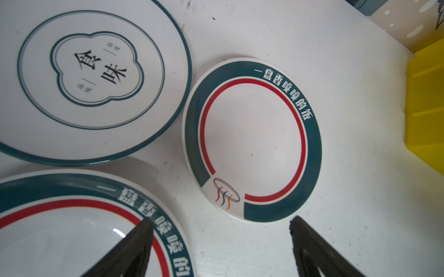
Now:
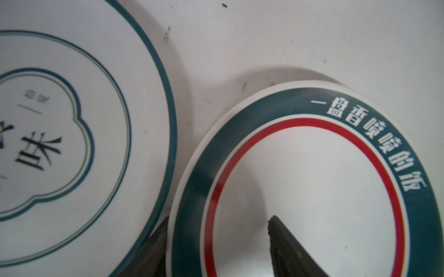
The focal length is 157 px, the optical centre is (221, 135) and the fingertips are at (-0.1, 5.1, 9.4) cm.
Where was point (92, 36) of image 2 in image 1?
[145, 21]
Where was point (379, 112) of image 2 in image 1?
[288, 78]
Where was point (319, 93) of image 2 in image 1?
[260, 65]
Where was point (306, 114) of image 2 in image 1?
[255, 76]
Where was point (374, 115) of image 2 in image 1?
[286, 79]
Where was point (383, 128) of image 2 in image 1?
[291, 87]
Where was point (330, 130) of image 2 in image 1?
[264, 86]
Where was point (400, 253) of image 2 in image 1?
[302, 149]
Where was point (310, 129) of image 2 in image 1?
[257, 84]
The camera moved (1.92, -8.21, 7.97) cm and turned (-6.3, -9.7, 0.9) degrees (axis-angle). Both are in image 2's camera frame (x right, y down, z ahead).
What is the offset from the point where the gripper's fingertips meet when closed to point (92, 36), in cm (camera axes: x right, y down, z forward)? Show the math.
In image 1: (145, 21)
Lens distortion: small
Corrected for the turn = (145, 21) rotated by (6.3, 9.7, -0.9) degrees = (169, 3)
Shift in x = 169 - 92 = 77 px
Pixels from centre = 169 - 221 = -52 px
Depth = (focal length * move right - pixels from centre * move ahead) / shift = (157 * 1.92 - (-52) * 7.97) / 77 = (301.44 - (-414.44)) / 77 = 715.88 / 77 = 9.3 cm
Right of the camera: about -7.7 cm
Down from the camera: about -5.5 cm
Offset = (right, down, depth) - fingertips = (-7.7, -5.5, 9.3) - (-0.1, 5.1, 9.4) = (-7.6, -10.6, -0.1) cm
Would closing now pinch that exact spot? no
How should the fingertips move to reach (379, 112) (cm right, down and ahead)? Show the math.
In image 1: (288, 78)
Lens distortion: small, but non-square pixels can throw off triangulation
Depth: about 10.3 cm
Right of the camera: about 10.5 cm
Down from the camera: about -1.4 cm
Offset = (right, down, depth) - fingertips = (10.5, -1.4, 10.3) - (-0.1, 5.1, 9.4) = (10.6, -6.5, 0.9) cm
Would closing now pinch that exact spot? no
